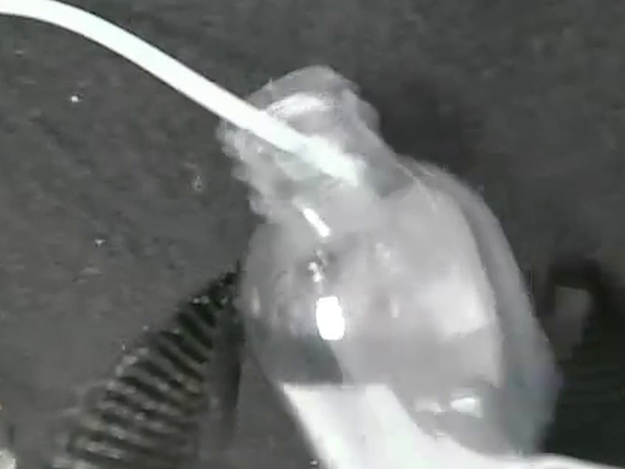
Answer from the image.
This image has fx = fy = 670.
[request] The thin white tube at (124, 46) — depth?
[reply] Close to 10.9 centimeters.
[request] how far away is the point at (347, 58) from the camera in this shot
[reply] Maybe 10.0 centimeters.
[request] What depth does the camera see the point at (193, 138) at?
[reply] Maybe 11.6 centimeters.
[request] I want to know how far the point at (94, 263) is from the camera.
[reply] 14.1 centimeters, roughly.
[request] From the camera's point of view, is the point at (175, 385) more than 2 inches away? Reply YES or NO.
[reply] YES
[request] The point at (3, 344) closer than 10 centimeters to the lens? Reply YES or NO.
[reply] NO
